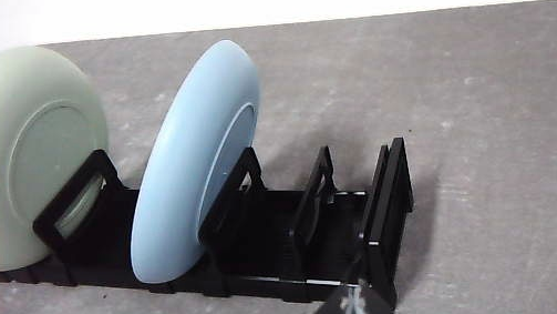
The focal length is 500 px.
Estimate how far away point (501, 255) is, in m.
0.404
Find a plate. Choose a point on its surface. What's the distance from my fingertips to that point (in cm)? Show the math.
Where the fingertips would meet: at (354, 295), depth ≈ 13.4 cm
Plate: at (206, 131), depth ≈ 32.0 cm
Forward = object depth − fingertip depth = 32.0 − 13.4 = 18.6 cm
Right of the fingertips ≈ -9.5 cm
Down from the fingertips ≈ -6.9 cm
Distance = √(forward² + right² + down²) = √(18.6² + (-9.5)² + (-6.9)²) = 22.0 cm
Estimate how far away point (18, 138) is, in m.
0.387
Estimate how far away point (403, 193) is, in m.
0.439
